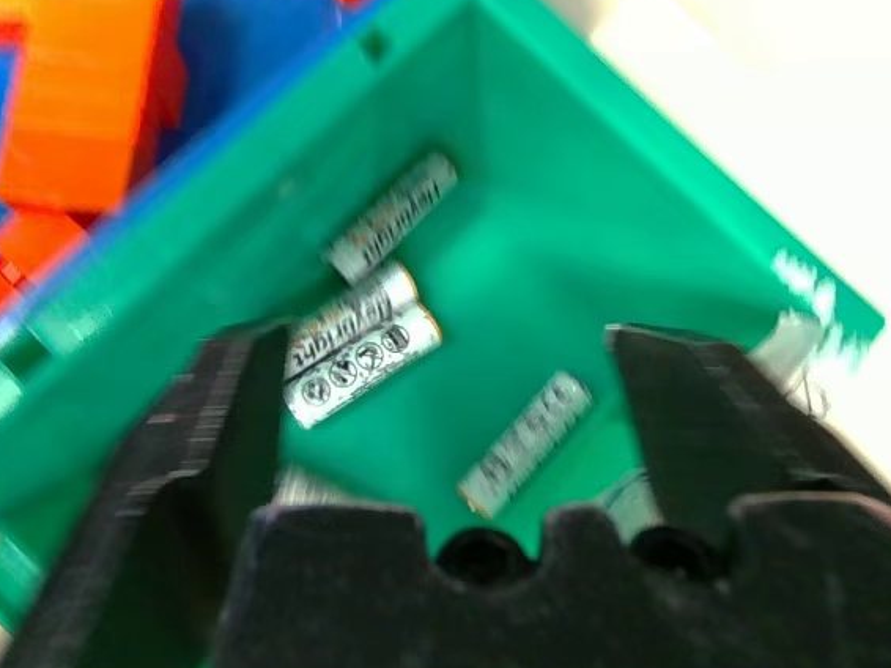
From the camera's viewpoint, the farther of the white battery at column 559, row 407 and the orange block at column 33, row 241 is the white battery.
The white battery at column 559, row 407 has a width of 1.4 cm.
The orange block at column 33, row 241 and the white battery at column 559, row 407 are 15.7 cm apart.
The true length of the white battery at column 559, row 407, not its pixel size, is 5.1 cm.
